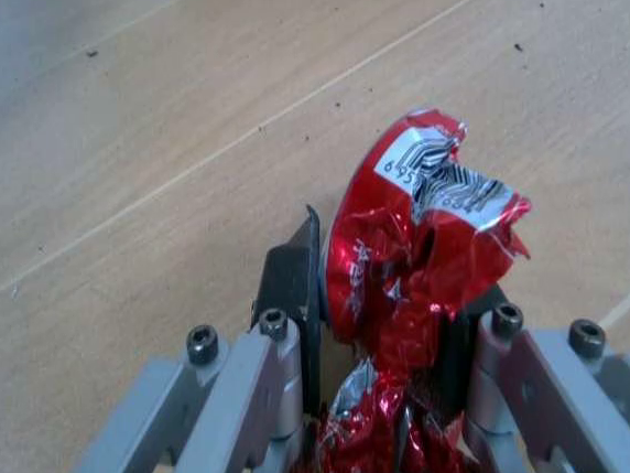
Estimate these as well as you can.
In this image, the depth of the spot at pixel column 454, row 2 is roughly 8.0 in.
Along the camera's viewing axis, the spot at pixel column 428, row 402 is 3.7 in out.
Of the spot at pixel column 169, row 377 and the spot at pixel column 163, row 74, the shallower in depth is the spot at pixel column 169, row 377.
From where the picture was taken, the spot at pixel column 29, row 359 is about 5.9 in away.
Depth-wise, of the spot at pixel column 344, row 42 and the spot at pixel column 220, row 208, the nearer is the spot at pixel column 220, row 208.
